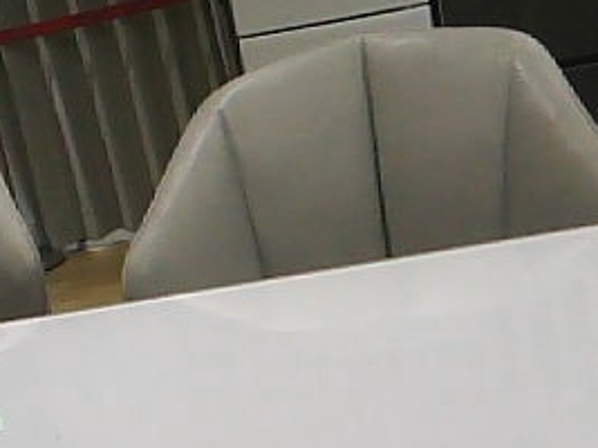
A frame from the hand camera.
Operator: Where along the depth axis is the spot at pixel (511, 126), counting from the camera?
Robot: 101.8 cm
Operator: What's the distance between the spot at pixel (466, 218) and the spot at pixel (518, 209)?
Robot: 5.1 cm
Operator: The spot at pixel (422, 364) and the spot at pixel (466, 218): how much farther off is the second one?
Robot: 33.9 cm
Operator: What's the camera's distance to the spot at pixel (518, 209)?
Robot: 101.1 cm
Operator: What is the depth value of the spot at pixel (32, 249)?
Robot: 113.3 cm
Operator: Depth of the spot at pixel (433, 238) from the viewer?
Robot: 105.5 cm
